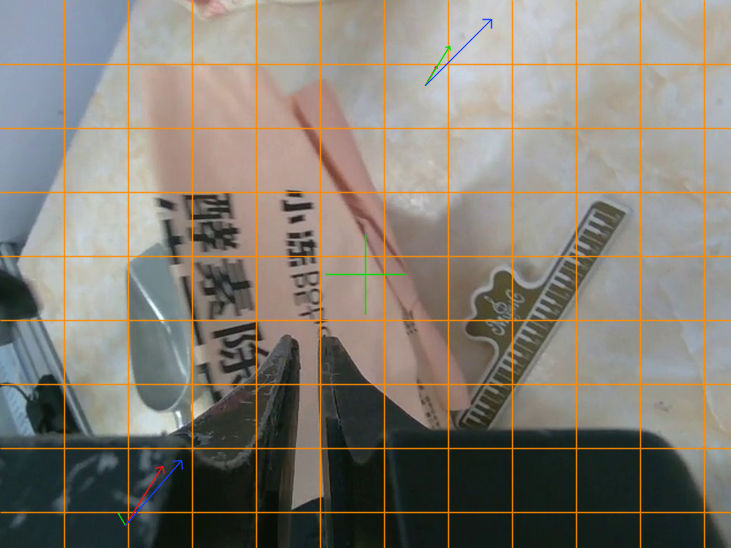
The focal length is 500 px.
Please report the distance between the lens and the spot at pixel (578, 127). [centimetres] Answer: 27.3 cm
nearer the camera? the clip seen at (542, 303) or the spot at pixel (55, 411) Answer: the clip seen at (542, 303)
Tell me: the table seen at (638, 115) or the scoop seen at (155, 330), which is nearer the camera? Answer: the table
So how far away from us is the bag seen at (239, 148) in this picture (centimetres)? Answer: 19.5 cm
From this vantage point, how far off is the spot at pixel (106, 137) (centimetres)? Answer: 50.0 cm
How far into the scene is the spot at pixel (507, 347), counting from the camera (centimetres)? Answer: 28.1 cm
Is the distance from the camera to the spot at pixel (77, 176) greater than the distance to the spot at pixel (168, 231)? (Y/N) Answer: Y
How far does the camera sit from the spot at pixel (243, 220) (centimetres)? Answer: 19.4 cm
